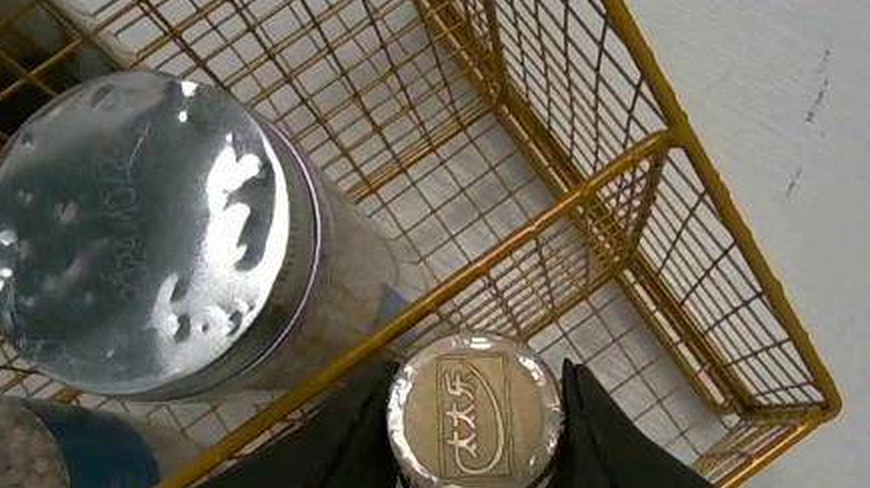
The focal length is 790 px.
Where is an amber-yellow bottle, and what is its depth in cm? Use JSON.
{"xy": [475, 415], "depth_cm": 12.0}
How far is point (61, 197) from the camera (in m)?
0.14
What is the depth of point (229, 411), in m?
0.31
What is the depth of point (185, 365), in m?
0.13
